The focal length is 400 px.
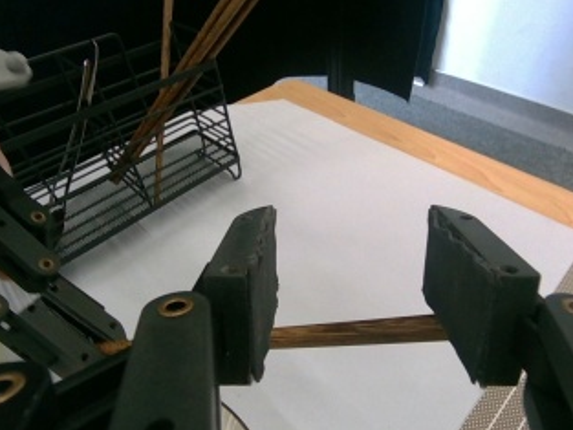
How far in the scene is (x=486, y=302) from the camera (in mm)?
70

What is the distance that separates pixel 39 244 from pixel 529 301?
0.18 metres

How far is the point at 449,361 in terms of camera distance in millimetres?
256

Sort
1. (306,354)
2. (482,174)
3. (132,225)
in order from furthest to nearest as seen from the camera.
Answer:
(482,174)
(132,225)
(306,354)

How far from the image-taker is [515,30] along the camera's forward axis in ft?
4.83

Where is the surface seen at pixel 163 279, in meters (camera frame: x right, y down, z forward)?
(-0.100, 0.053, 0.335)

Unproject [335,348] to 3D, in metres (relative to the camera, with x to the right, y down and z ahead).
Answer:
(0.035, 0.092, 0.273)

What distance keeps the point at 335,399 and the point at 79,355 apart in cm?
15.5

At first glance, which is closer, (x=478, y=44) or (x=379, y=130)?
(x=379, y=130)

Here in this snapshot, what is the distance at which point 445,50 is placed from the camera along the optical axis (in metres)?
1.76

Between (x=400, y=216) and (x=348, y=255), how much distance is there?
6.7 cm

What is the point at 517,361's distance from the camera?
0.07 meters

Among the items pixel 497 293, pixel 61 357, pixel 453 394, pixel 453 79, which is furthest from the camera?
pixel 453 79

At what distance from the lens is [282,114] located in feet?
1.69

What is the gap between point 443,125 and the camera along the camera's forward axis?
163.7 cm

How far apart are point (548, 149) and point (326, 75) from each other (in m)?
0.91

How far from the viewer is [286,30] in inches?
55.75

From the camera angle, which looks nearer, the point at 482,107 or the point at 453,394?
the point at 453,394

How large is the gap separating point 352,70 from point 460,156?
48.42 inches

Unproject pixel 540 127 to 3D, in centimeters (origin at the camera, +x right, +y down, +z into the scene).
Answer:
(104.4, -36.1, 154.6)

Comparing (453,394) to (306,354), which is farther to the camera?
(306,354)

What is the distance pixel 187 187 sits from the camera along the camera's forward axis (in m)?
0.40

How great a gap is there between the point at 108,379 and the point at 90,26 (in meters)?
1.19
